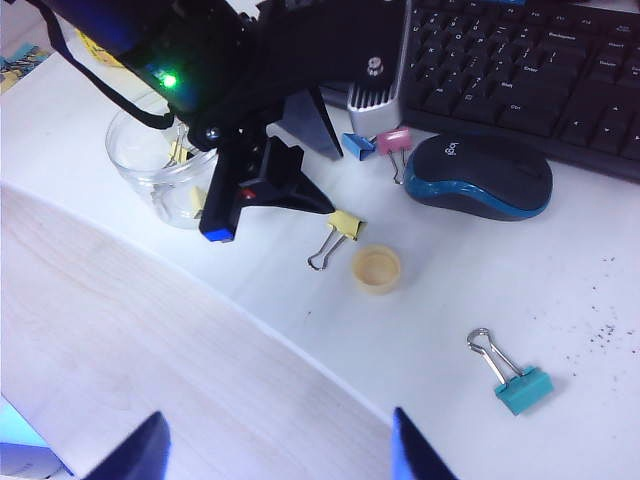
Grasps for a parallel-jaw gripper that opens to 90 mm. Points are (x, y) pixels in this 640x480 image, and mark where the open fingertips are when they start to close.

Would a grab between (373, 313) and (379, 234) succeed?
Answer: Yes

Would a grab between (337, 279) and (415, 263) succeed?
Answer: Yes

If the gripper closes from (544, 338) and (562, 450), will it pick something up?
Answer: No

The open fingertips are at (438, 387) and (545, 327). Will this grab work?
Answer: No

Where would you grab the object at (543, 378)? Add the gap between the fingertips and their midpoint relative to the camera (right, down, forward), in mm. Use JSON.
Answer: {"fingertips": [[467, 427], [575, 356]], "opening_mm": 73, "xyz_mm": [107, 84, 250]}

